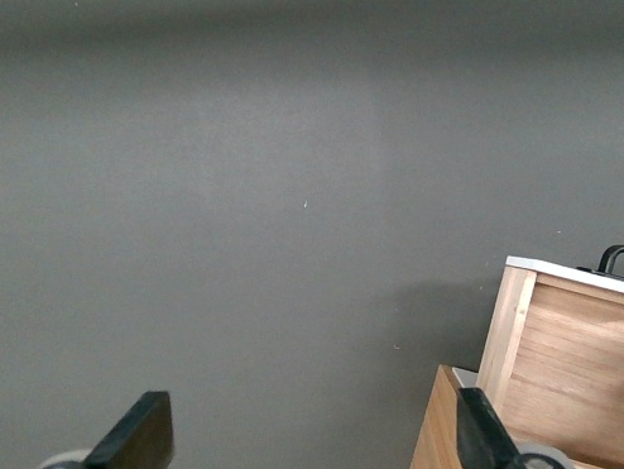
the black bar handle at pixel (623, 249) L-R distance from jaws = Right: 0.259 m
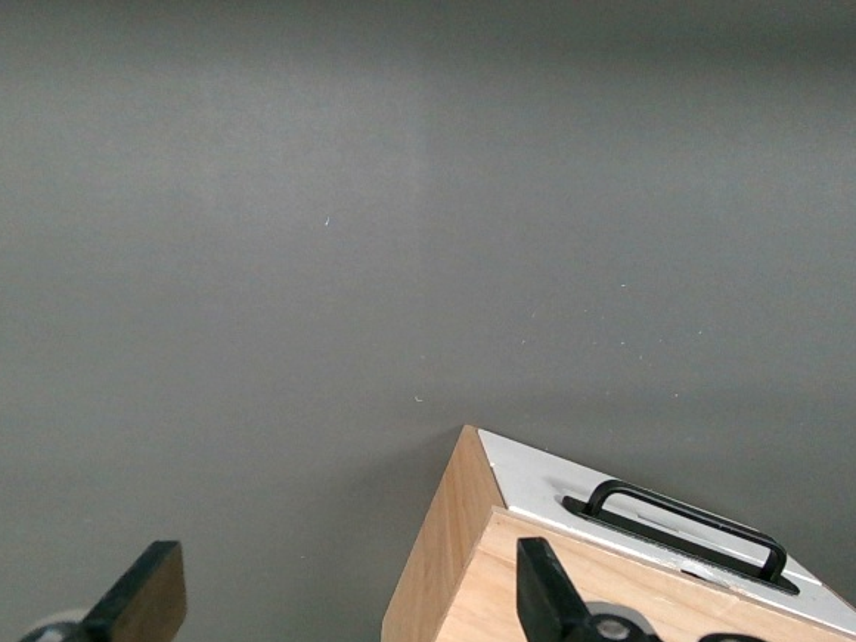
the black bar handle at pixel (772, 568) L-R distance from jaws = Right: 0.312 m
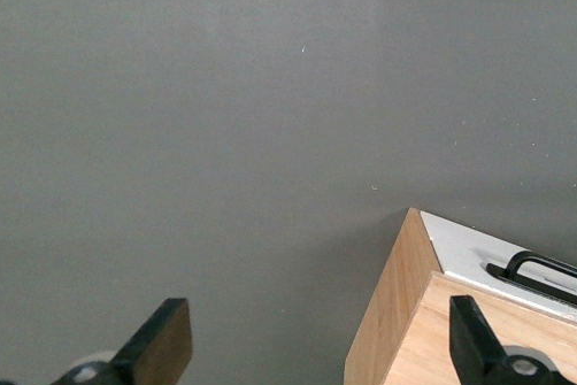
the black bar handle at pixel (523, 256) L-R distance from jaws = Right: 0.186 m
